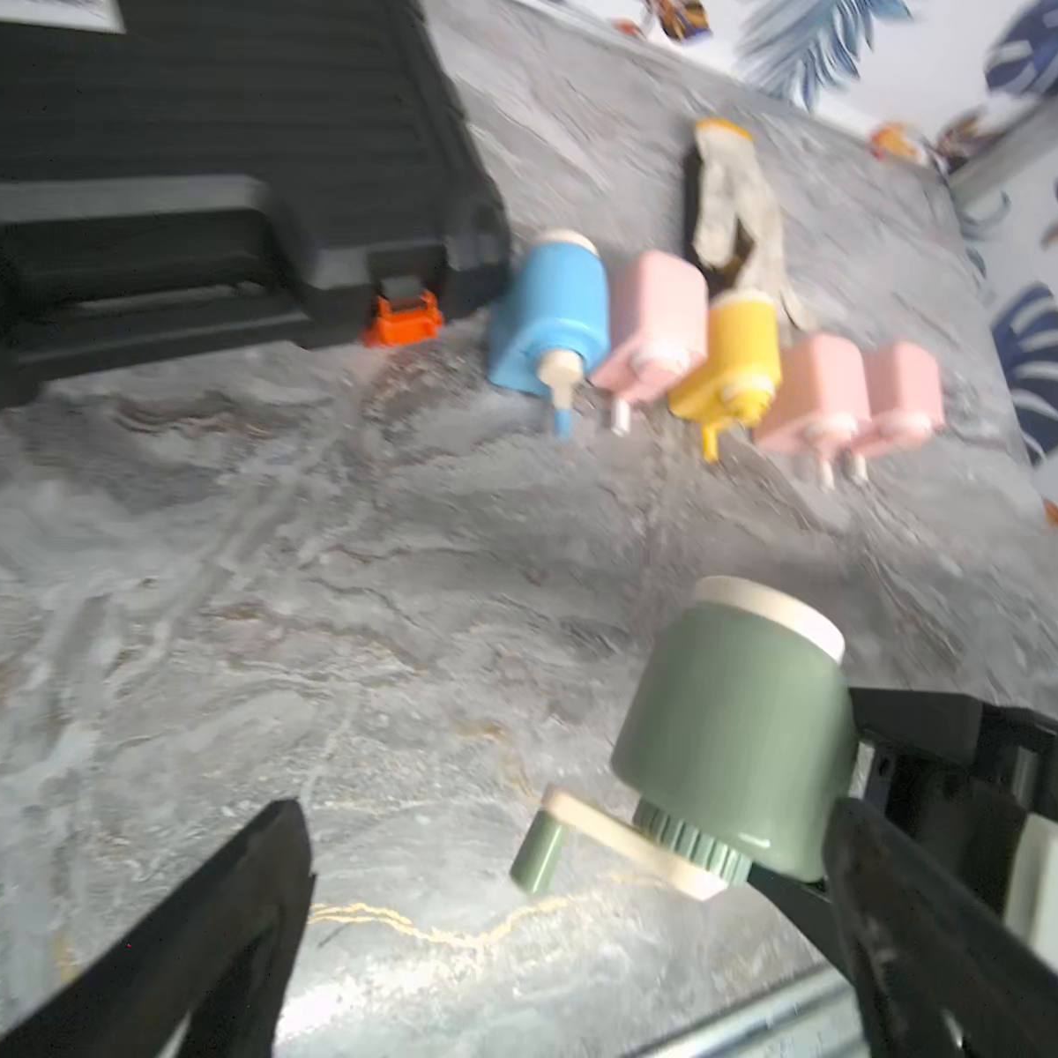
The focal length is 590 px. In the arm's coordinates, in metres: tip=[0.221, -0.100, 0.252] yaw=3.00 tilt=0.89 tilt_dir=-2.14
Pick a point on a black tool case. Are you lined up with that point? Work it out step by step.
Black tool case: at (27, 204)
Going straight down, the gripper lands at: (352, 752)
Error right in the picture ≈ -0.155 m
Error up in the picture ≈ 0.197 m
Picture right, in the arm's axes = (cos(yaw), sin(yaw)) = (cos(3.00), sin(3.00)) = (-0.990, 0.141)
Picture up, in the arm's axes = (-sin(yaw), cos(yaw)) = (-0.141, -0.990)
Move = error right × picture right + error up × picture up = -0.155 × (-0.990, 0.141) + 0.197 × (-0.141, -0.990) = (0.126, -0.217) m
Target = tip + move = (0.221, -0.100) + (0.126, -0.217) = (0.347, -0.317) m
Length of the move = √(0.126² + (-0.217)²) = 0.251 m
Lined up (within 0.02 m)? 0.251 ≥ 0.02, so no
